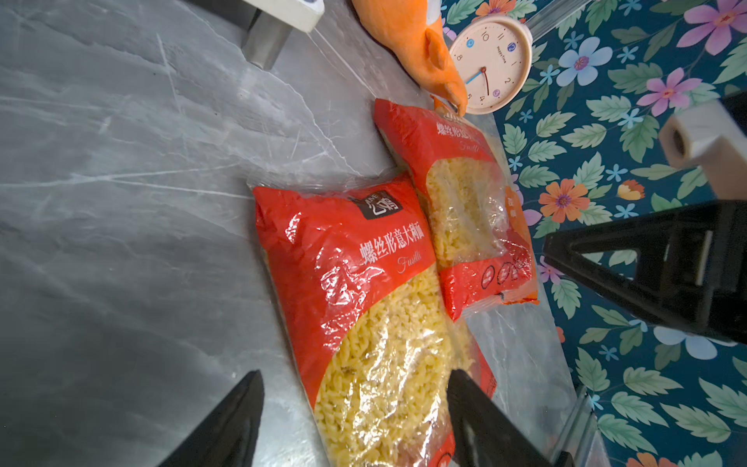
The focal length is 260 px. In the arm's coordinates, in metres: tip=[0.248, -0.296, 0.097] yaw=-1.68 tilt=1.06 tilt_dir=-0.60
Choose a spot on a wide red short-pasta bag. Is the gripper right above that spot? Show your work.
Wide red short-pasta bag: at (379, 346)
Going straight down, the gripper lands at: (261, 377)
Gap right in the image ~ 0.060 m
Gap up in the image ~ 0.016 m
Image right, in the arm's axes = (cos(yaw), sin(yaw)) = (cos(-1.68), sin(-1.68)) = (-0.109, -0.994)
Image up, in the arm's axes = (-sin(yaw), cos(yaw)) = (0.994, -0.109)
Move = gap right * image right + gap up * image up = 0.060 * (-0.109, -0.994) + 0.016 * (0.994, -0.109) = (0.009, -0.061) m
Goal = tip + move = (0.248, -0.296) + (0.009, -0.061) = (0.257, -0.357) m
Distance to move = sqrt(0.009**2 + (-0.061)**2) = 0.062 m
Lined up (within 0.02 m)? 0.062 >= 0.02, so no
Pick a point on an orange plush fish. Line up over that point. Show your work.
Orange plush fish: at (403, 23)
Going straight down, the gripper lands at: (261, 377)
Gap right in the image ~ 0.088 m
Gap up in the image ~ 0.335 m
Image right, in the arm's axes = (cos(yaw), sin(yaw)) = (cos(-1.68), sin(-1.68)) = (-0.109, -0.994)
Image up, in the arm's axes = (-sin(yaw), cos(yaw)) = (0.994, -0.109)
Move = gap right * image right + gap up * image up = 0.088 * (-0.109, -0.994) + 0.335 * (0.994, -0.109) = (0.323, -0.124) m
Goal = tip + move = (0.248, -0.296) + (0.323, -0.124) = (0.571, -0.420) m
Distance to move = sqrt(0.323**2 + (-0.124)**2) = 0.346 m
Lined up before the move (within 0.02 m)? 0.346 >= 0.02, so no
